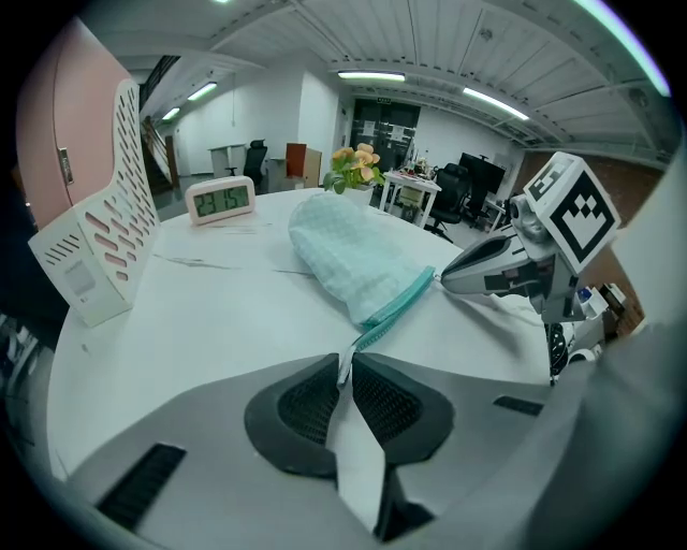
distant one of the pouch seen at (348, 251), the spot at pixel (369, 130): The spot at pixel (369, 130)
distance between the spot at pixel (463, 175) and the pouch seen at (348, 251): 258.4 cm
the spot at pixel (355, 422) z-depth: 8.3 cm
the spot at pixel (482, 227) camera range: 313.5 cm
